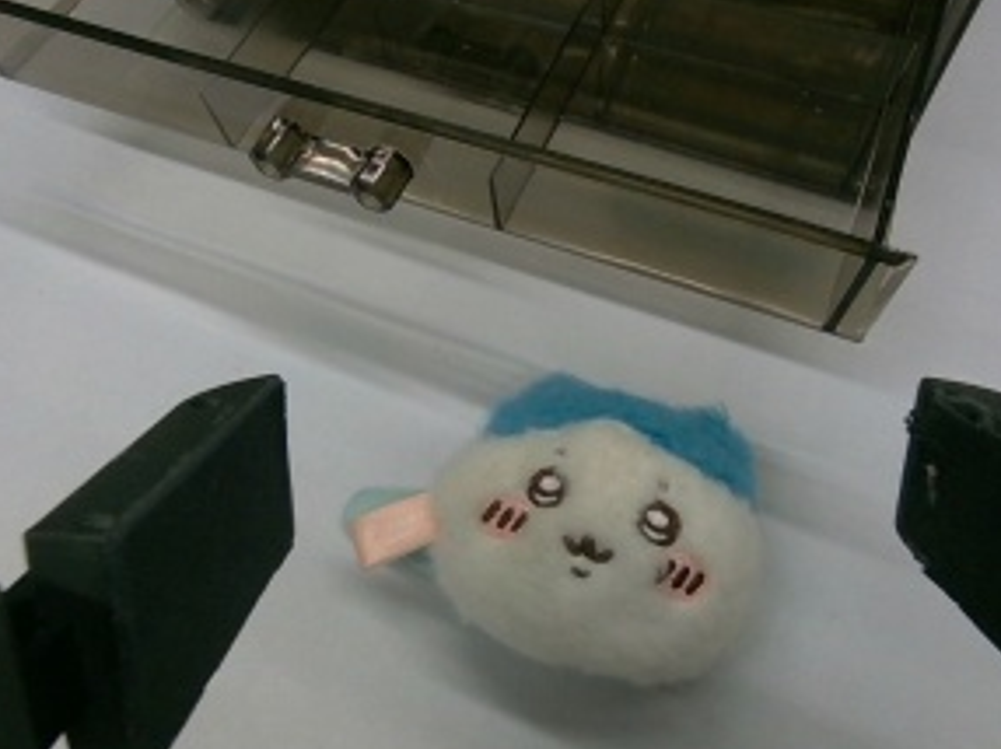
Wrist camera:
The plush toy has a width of 6.3 centimeters.
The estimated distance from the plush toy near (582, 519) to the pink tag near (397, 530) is 3.8 centimeters.
